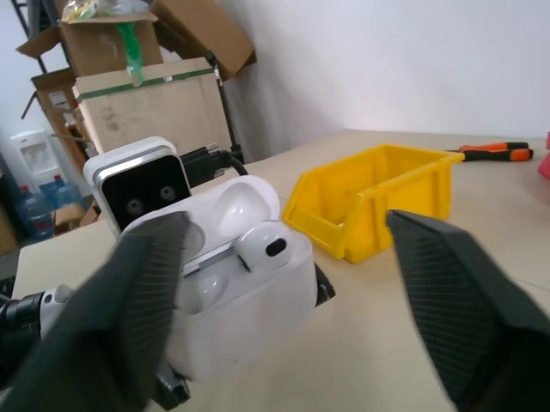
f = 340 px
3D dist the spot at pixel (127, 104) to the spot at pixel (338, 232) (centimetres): 89.3
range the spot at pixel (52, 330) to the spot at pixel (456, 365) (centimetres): 7.6
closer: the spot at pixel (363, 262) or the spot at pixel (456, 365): spot at pixel (456, 365)
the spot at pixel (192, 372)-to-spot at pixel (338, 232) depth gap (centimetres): 24.3
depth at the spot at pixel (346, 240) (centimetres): 34.9
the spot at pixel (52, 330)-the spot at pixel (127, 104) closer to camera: spot at pixel (52, 330)
